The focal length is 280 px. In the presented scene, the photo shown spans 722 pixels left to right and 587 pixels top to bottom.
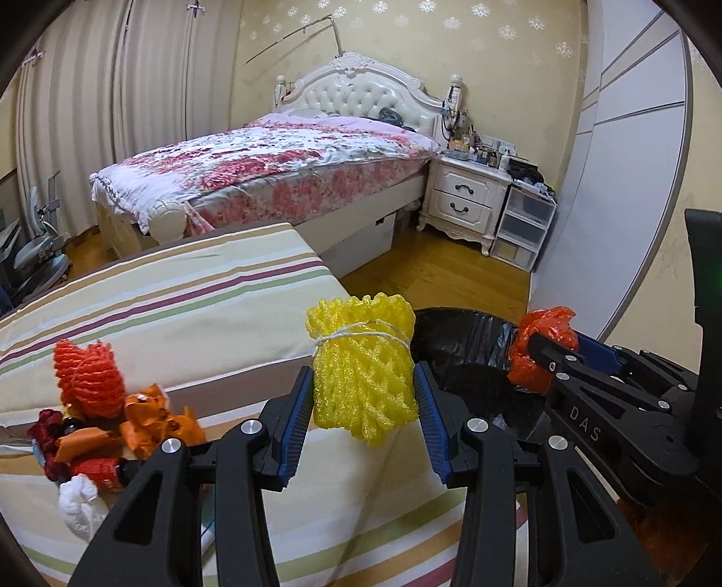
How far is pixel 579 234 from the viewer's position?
77.9 cm

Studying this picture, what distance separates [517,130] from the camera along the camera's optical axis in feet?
5.066

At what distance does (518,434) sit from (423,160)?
1584mm

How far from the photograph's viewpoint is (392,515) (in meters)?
0.122

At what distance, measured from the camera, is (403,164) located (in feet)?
4.464

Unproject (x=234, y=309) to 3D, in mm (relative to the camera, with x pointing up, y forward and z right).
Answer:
(-15, 245, -119)

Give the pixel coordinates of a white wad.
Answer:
(79, 503)

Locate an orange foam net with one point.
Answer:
[86, 380]

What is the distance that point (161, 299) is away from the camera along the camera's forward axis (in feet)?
0.811

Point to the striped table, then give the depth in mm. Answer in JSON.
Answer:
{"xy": [186, 298], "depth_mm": 251}

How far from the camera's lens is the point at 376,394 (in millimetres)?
106

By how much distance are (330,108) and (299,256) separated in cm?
243.0

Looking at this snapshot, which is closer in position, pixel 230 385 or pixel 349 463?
pixel 349 463

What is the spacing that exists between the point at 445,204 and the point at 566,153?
40.89 inches

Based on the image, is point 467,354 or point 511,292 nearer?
point 467,354

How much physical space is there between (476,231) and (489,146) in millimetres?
702

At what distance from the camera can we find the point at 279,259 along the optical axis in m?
0.318

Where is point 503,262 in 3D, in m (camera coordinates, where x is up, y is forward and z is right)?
(0.214, 1.714, 0.966)

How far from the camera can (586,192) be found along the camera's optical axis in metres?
0.775

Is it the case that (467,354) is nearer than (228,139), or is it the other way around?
(467,354)
